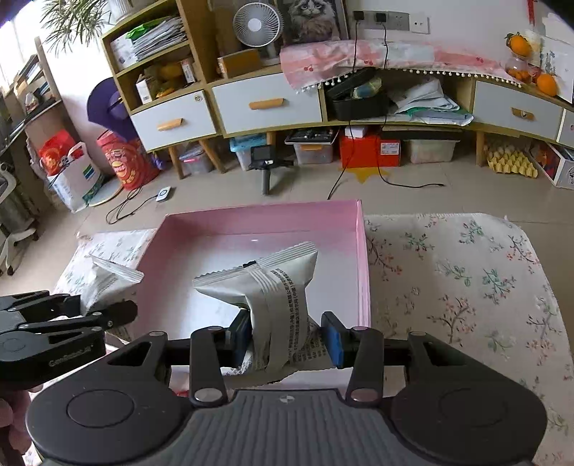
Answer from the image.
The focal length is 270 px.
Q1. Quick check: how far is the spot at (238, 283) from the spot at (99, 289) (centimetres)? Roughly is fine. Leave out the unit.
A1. 15

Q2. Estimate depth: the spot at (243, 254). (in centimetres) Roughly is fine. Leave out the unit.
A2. 31

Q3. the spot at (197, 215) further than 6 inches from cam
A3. Yep

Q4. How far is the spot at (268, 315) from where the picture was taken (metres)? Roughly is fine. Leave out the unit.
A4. 0.12

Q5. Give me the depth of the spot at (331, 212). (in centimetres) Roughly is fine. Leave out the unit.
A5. 29

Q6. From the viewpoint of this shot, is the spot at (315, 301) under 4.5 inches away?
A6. Nope

